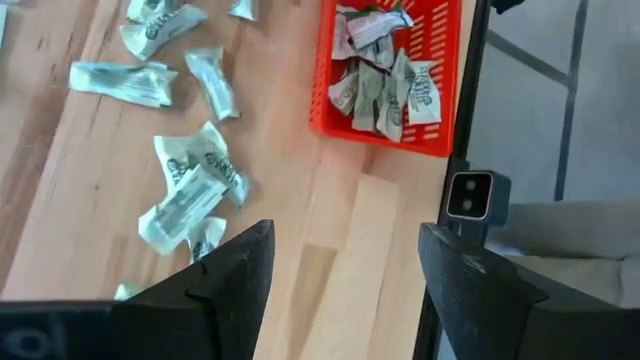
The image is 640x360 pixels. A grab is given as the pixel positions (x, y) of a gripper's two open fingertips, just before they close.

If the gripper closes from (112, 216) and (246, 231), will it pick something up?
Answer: Yes

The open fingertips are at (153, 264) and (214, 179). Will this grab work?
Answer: No

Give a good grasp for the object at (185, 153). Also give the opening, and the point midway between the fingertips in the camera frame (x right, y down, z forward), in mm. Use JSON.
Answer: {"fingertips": [[125, 225], [255, 212]], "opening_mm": 87, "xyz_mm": [-90, 25, 230]}

